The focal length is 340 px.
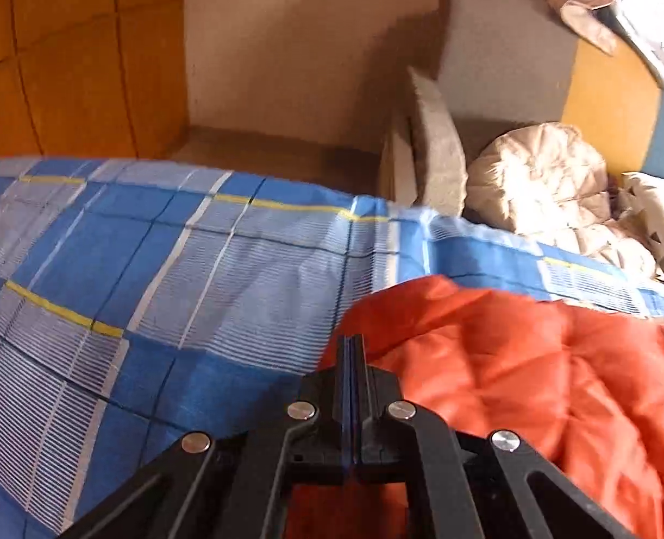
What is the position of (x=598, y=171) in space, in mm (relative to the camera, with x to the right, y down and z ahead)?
(670, -244, 624)

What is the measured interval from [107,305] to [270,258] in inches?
5.34

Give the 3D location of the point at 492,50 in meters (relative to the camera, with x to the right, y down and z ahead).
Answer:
(0.400, -0.554, 0.646)

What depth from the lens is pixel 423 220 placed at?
311 mm

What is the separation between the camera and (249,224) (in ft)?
0.92

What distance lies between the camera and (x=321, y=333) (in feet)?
0.71

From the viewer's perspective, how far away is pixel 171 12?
2.896 feet

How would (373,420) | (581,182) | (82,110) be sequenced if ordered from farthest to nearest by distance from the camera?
(82,110), (581,182), (373,420)

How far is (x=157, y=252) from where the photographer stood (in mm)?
251

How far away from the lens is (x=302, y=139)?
1298 millimetres

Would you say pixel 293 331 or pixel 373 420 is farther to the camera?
pixel 293 331

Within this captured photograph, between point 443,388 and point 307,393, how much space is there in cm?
6.0

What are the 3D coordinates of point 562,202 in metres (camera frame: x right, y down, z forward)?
(0.515, -0.148, 0.617)

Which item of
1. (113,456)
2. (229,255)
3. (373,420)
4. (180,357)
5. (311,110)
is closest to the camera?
(373,420)

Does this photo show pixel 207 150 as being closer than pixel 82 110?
No

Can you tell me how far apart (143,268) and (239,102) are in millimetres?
1226

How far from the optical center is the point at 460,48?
2.173 feet

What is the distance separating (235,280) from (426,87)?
675 millimetres

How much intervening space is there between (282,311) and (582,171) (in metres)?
0.78

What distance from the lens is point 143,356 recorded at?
19.3 centimetres

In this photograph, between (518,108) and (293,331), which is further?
(518,108)

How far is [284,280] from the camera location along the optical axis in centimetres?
24.5

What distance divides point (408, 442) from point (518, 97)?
923 mm
